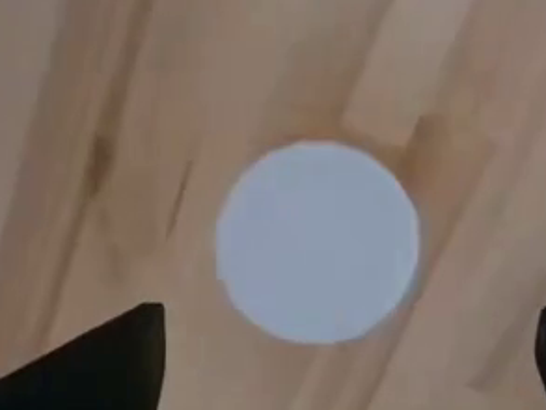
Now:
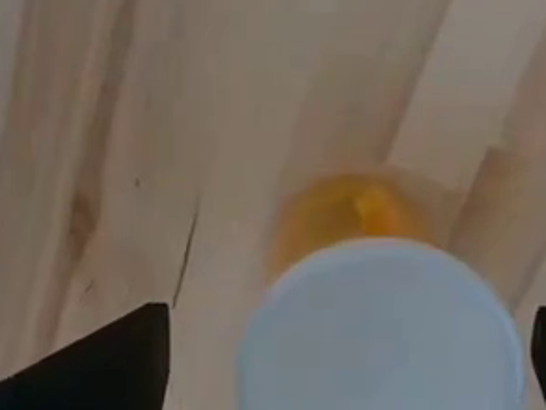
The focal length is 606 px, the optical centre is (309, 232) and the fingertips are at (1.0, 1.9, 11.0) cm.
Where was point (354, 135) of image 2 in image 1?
[316, 96]
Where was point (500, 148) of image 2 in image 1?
[429, 116]
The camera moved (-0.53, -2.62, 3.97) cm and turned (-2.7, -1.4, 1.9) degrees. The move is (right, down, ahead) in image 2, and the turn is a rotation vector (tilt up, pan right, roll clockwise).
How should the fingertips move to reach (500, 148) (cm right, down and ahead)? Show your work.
In image 1: (429, 116)
Lens distortion: small
With the camera's turn undone = (429, 116) rotated by (2.7, 1.4, -1.9) degrees = (441, 81)
Parallax in y = 81 - 148 = -67 px
Pixels from centre = 81 - 232 = -151 px
Depth = (focal length * move down - pixels from centre * move ahead) / parallax = (606 * (-2.62) - (-151) * 3.97) / (-67) = (-1587.72 - (-599.47)) / (-67) = -988.25 / (-67) = 14.8 cm
Right of the camera = (x - centre x) * depth / focal length = (500 - 309) * 14.8 / 606 = 4.7 cm
Down from the camera = (y - centre y) * depth / focal length = (148 - 232) * 14.8 / 606 = -2.1 cm
Offset = (right, down, depth) - fingertips = (4.7, -2.1, 14.8) - (1.0, 1.9, 11.0) = (3.7, -4.0, 3.8) cm
Is that point where the fingertips would close? no
